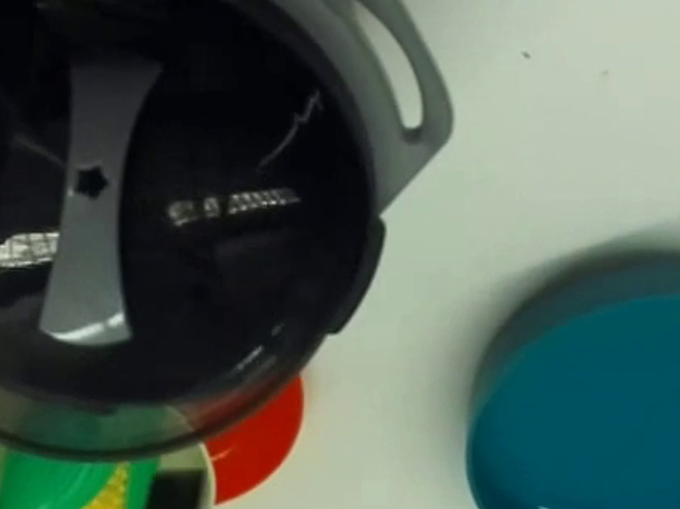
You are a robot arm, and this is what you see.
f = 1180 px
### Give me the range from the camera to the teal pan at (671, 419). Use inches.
14.3

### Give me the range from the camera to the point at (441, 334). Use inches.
14.2

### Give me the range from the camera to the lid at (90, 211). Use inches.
9.6

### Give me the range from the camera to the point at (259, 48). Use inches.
9.2

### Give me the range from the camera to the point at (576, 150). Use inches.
12.9

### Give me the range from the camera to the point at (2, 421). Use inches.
10.9

